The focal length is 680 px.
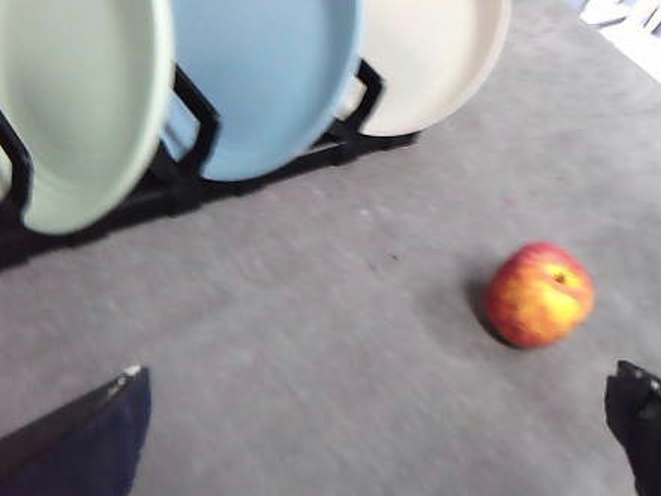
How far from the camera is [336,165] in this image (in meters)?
0.57

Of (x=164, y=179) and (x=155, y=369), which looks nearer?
(x=155, y=369)

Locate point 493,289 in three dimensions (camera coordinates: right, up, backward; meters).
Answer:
(0.120, -0.031, -0.492)

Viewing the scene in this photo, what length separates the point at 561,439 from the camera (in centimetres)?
46.2

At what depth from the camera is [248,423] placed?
0.40 m

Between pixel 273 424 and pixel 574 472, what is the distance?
0.21 meters

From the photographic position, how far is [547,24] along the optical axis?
91.5cm

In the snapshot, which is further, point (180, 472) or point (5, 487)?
point (180, 472)

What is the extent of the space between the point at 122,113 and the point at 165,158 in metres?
0.10

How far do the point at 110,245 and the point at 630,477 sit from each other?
384 mm

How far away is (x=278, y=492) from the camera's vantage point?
376 mm

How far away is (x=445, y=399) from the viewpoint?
17.80 inches

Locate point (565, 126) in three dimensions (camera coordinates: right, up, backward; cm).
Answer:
(26.4, 13.7, -74.9)

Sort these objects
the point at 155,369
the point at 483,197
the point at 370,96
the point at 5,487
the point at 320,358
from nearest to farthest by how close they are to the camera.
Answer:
1. the point at 5,487
2. the point at 155,369
3. the point at 320,358
4. the point at 370,96
5. the point at 483,197

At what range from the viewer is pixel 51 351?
0.39m

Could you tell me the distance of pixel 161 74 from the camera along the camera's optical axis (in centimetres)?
34.9

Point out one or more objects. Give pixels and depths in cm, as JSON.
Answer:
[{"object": "green plate", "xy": [56, 45], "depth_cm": 41.8}, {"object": "apple", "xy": [541, 295], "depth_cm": 46.2}]

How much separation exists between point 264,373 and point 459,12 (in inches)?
13.31
